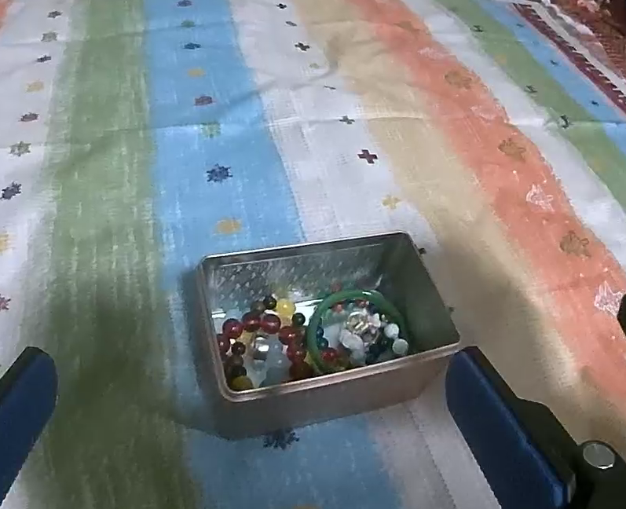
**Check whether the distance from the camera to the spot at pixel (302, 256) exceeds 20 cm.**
yes

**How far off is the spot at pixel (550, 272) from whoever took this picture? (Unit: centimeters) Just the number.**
41.3

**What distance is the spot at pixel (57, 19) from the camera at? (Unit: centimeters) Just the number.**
55.0

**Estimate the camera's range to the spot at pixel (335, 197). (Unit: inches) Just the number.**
16.6

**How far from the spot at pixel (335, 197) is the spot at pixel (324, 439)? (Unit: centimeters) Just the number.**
21.3

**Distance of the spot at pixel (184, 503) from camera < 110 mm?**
no

